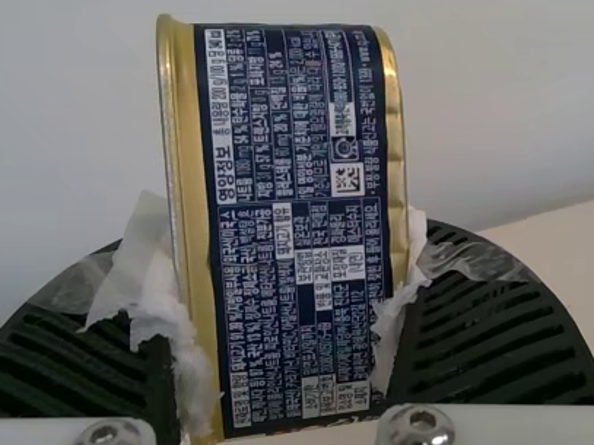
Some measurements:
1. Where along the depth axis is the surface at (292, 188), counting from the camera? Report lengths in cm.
10.3
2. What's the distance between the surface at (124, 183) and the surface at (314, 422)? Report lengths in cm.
31.1
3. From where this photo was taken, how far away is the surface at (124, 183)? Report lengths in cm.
38.9
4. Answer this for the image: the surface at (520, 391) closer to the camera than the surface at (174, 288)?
Yes
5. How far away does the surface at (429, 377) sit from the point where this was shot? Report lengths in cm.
8.4
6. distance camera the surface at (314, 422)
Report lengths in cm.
10.8
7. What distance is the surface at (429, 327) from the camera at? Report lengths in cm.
9.5
